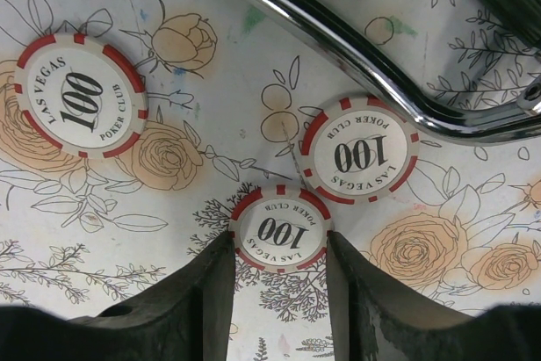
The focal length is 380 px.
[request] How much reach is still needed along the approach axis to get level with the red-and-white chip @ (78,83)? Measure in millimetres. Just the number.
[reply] 19
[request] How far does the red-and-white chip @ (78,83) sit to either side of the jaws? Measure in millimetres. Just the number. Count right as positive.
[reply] -62
